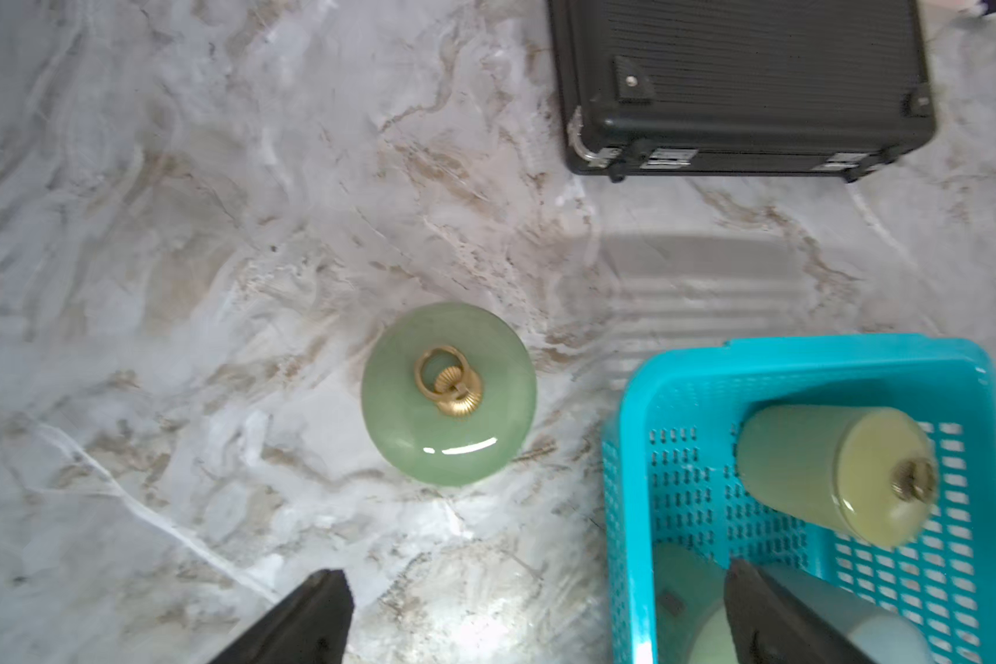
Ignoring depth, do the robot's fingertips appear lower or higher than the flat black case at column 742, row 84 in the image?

Lower

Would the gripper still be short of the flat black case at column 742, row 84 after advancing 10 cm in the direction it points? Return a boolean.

True

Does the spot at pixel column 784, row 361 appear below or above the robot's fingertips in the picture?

Above

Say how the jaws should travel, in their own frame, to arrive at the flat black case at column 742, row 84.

13.4 cm right / 12.5 cm up / 24.6 cm forward

